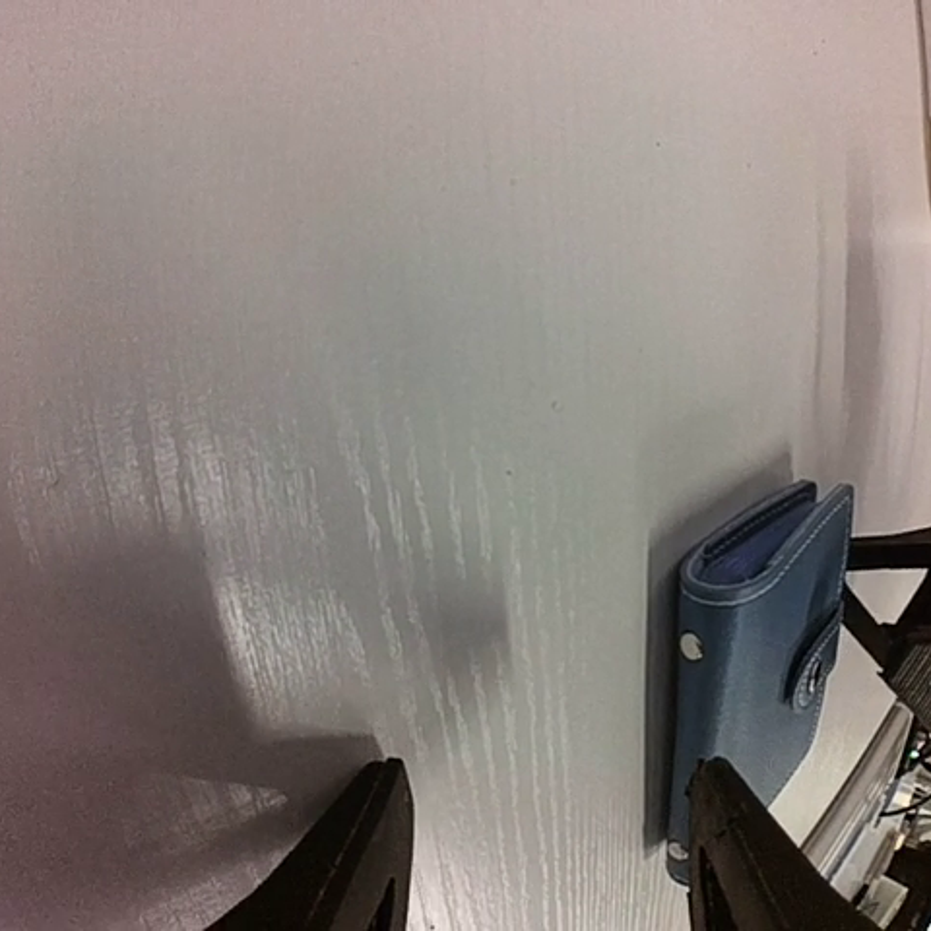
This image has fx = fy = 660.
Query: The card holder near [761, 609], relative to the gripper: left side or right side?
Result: right
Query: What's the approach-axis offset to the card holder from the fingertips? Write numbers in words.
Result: five centimetres
